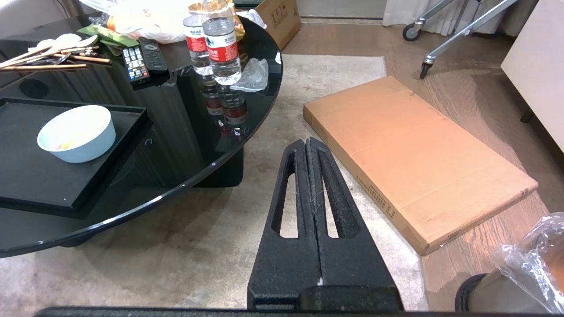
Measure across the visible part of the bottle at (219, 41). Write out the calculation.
Physical size ~ 6.2 cm
Opposite edges: (206, 44), (235, 39)
Size in the image = sqrt((235 - 206)**2 + (44 - 39)**2) = 29 px
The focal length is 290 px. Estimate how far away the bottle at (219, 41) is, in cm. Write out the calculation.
Distance from the camera = focal length * physical size / size in the image = 290 * 6.2 / 29 = 62.0 cm
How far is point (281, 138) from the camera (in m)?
1.17
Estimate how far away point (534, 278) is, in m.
0.49
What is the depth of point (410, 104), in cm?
115.9
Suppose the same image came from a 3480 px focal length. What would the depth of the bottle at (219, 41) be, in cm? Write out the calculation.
Distance from the camera = focal length * physical size / size in the image = 3480 * 6.2 / 29 = 744.0 cm
